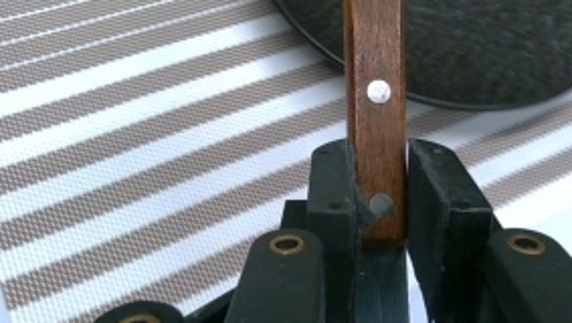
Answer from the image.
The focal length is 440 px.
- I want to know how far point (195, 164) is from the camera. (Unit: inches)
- 7.7 in
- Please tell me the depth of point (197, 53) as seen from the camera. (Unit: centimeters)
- 21.6 cm
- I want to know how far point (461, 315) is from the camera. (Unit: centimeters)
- 7.5 cm
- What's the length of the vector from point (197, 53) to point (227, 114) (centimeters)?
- 3.6 cm
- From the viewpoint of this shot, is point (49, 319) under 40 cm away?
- yes
